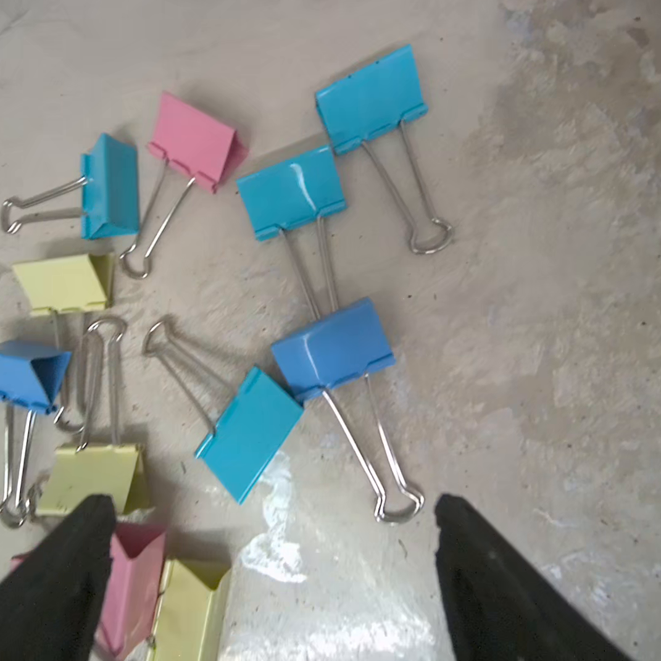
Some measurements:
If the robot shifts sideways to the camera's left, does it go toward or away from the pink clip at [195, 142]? Toward
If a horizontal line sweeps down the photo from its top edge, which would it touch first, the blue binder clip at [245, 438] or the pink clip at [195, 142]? The pink clip
